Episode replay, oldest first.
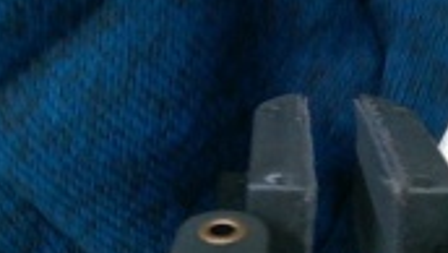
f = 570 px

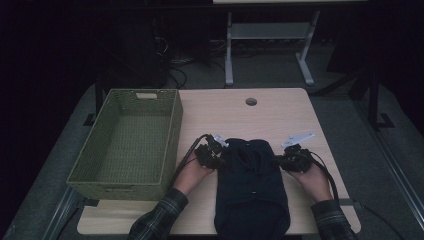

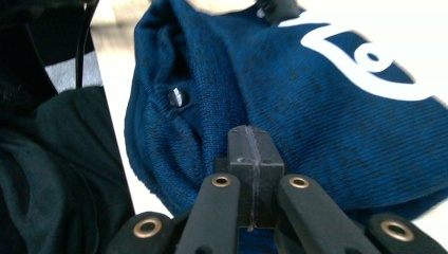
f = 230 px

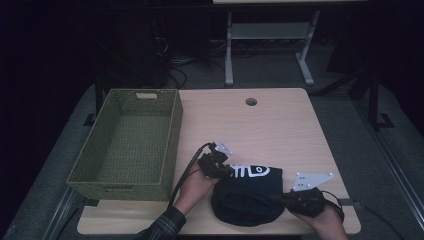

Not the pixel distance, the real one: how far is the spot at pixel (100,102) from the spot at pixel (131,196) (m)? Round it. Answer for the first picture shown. As the crow flies, the spot at pixel (100,102) to the spot at pixel (131,196) is 0.02 metres.
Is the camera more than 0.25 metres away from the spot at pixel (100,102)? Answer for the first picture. no
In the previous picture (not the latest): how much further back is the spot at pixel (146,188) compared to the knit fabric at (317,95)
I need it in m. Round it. How much farther the spot at pixel (146,188) is than the knit fabric at (317,95) from the camera: 0.03 metres.
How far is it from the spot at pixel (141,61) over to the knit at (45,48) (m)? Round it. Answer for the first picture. Straight-line distance, the spot at pixel (141,61) to the knit at (45,48): 0.02 metres.
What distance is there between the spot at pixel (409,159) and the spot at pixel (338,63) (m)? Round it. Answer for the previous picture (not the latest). The segment joining the spot at pixel (409,159) and the spot at pixel (338,63) has a length of 0.06 metres.
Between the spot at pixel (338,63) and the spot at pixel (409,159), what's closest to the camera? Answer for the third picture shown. Weighing the spot at pixel (338,63) against the spot at pixel (409,159) for camera distance, the nearer is the spot at pixel (409,159).
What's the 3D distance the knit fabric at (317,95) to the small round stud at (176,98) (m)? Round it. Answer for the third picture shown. In the real scene, the knit fabric at (317,95) and the small round stud at (176,98) are separated by 0.09 metres, point to point.
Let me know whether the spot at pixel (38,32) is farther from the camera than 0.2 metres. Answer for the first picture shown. no
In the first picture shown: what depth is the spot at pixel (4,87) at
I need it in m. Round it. The distance between the lens and the spot at pixel (4,87) is 0.11 metres.
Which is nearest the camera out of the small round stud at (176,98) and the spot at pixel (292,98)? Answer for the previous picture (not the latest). Of the small round stud at (176,98) and the spot at pixel (292,98), the one in front from the camera's view is the spot at pixel (292,98).
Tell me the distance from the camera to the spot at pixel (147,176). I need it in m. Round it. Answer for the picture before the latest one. The depth of the spot at pixel (147,176) is 0.15 metres.
